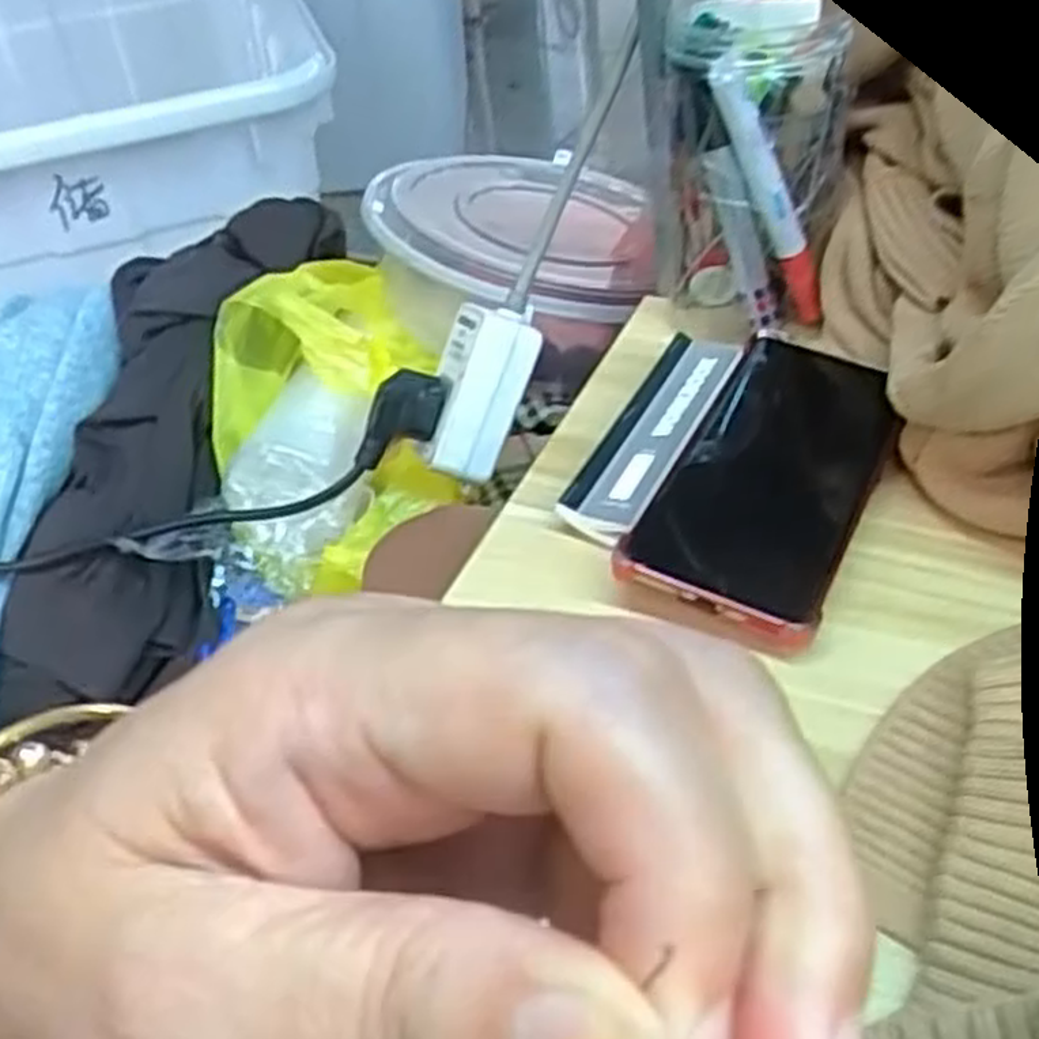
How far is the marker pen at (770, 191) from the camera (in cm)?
50.2
